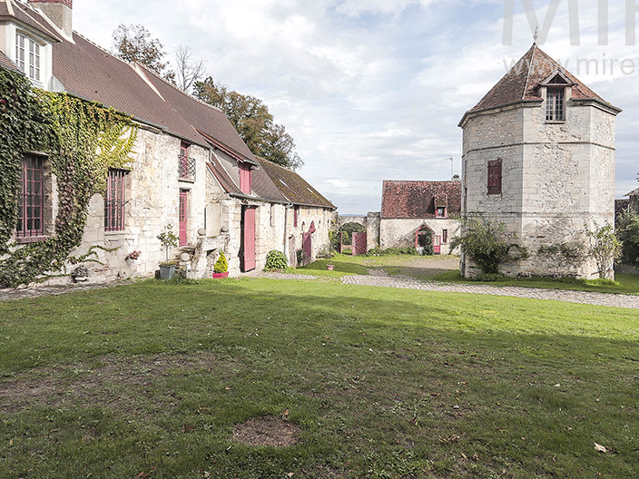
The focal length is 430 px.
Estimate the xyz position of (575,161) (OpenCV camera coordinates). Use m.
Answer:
(10.12, -3.07, 15.87)

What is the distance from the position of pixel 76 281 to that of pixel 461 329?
9.20 meters

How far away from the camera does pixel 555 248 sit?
1617 centimetres

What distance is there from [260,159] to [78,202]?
17.1 meters

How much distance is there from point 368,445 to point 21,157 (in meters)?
9.92

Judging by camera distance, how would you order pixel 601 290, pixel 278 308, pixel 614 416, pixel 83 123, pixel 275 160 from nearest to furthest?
1. pixel 614 416
2. pixel 278 308
3. pixel 83 123
4. pixel 601 290
5. pixel 275 160

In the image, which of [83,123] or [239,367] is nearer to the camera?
[239,367]

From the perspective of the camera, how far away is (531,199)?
1633 cm

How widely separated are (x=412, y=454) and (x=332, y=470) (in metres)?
0.64

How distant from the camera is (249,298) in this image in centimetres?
989

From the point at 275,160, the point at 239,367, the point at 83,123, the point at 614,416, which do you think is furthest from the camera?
the point at 275,160

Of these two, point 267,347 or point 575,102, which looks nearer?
point 267,347

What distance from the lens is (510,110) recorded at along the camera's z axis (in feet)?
54.6

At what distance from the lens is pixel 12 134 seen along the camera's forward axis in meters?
9.41

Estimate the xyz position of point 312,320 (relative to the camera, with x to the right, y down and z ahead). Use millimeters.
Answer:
(-90, 1433, 7700)

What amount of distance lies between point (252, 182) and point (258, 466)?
18.4m

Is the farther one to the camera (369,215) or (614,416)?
(369,215)

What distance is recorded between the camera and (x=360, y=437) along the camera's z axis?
356cm

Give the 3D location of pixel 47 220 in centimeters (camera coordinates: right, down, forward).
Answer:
(-620, -45, 1052)

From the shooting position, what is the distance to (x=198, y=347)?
5.95m

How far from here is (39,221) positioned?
10440 millimetres

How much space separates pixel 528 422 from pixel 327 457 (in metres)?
1.88

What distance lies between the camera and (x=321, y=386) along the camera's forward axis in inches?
182
